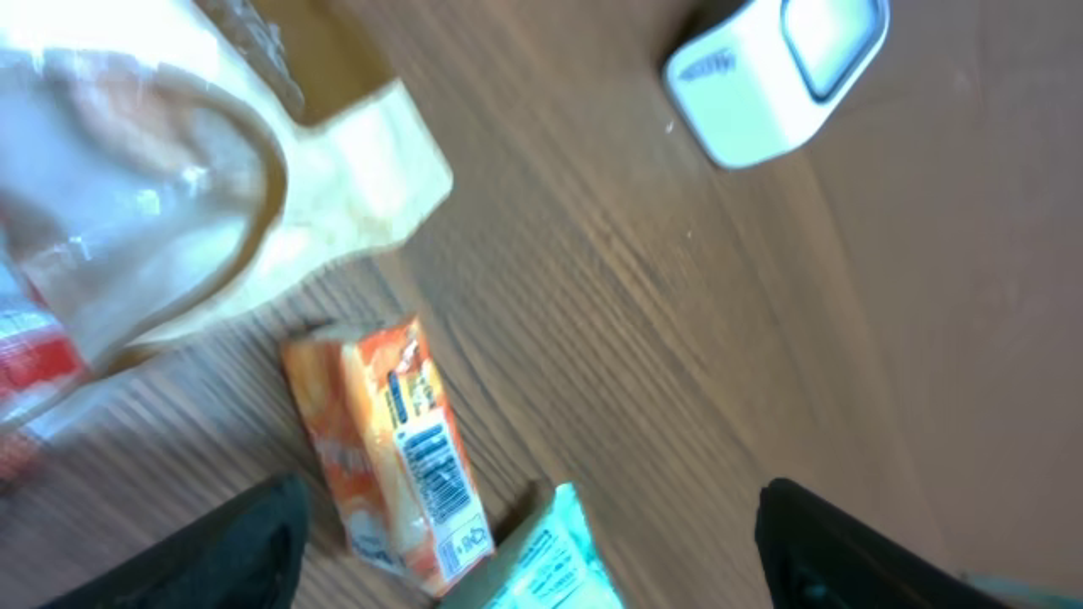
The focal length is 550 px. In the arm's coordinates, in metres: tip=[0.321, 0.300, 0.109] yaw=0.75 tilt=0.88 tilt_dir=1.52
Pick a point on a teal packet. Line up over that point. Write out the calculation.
Teal packet: pixel (544, 574)
Going straight down, the gripper lands at: (378, 461)
Error right in the image ≈ 0.080 m
Error up in the image ≈ -0.051 m
Image right, in the arm's axes = (cos(yaw), sin(yaw)) = (cos(0.75), sin(0.75)) = (0.732, 0.682)
Image up, in the arm's axes = (-sin(yaw), cos(yaw)) = (-0.682, 0.732)
Move = error right × image right + error up × image up = 0.080 × (0.732, 0.682) + (-0.051) × (-0.682, 0.732) = (0.093, 0.017) m
New position = tip + move = (0.321, 0.300) + (0.093, 0.017) = (0.414, 0.317) m
Length of the move = √(0.093² + 0.017²) = 0.095 m
Lined up before moving (within 0.02 m)? 0.095 ≥ 0.02, so no
